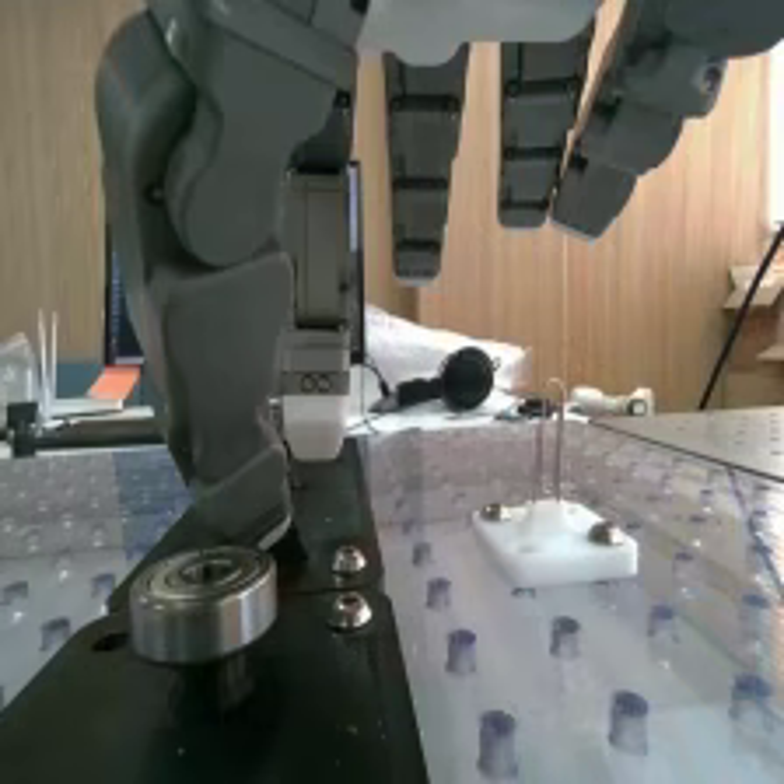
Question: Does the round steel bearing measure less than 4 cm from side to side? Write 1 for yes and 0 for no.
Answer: 1

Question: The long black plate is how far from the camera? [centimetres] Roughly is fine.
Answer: Around 8 cm.

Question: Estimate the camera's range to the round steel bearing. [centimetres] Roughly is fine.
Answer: Close to 7 cm.

